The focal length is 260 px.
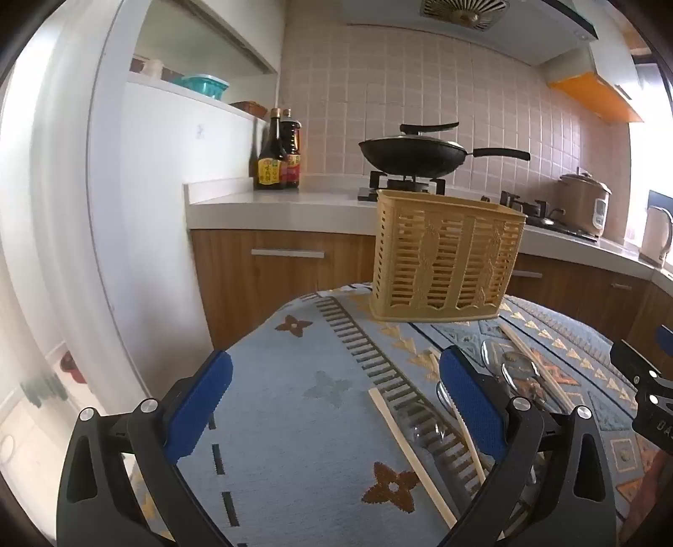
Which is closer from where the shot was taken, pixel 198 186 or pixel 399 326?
pixel 399 326

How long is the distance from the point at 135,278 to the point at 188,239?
16.7 cm

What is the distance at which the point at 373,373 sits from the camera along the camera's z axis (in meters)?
0.23

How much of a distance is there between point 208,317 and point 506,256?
60.4 cm

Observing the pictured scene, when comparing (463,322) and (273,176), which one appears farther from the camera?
(273,176)

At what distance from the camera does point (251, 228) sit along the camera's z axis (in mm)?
453

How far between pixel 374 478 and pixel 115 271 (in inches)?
16.08

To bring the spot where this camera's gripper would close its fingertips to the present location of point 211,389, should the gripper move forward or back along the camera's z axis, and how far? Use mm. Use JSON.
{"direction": "back", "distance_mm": 44}

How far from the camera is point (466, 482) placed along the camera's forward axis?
0.12 m

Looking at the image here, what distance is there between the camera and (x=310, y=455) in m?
0.15

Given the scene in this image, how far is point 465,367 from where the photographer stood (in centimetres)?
8.7

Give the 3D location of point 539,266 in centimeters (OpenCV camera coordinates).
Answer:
(43.6, -2.8, 42.9)

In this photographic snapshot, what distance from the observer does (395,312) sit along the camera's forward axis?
0.30 metres

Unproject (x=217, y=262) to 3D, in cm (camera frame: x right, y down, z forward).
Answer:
(-24.7, -3.4, 49.8)

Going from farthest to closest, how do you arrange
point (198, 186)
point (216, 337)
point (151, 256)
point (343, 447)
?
1. point (216, 337)
2. point (198, 186)
3. point (151, 256)
4. point (343, 447)

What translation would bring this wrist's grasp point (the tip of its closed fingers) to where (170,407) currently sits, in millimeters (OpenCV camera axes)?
(-54, 7, -67)

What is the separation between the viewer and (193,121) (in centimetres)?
40.6

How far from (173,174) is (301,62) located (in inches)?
31.01

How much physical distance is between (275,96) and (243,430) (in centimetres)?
106.2

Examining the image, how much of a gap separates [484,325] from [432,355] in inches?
4.05

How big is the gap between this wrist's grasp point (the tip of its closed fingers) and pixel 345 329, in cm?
15.9

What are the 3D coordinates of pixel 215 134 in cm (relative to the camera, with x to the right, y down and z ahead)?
(-29.0, -34.9, 50.2)

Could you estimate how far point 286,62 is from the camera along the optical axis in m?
0.76

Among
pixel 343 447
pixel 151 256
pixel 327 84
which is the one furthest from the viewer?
pixel 327 84

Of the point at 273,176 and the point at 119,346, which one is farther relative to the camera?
the point at 273,176

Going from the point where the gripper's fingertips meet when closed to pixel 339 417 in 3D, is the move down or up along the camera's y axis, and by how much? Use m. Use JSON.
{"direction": "down", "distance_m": 0.072}

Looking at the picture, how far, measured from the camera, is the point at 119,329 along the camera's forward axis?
0.942 ft
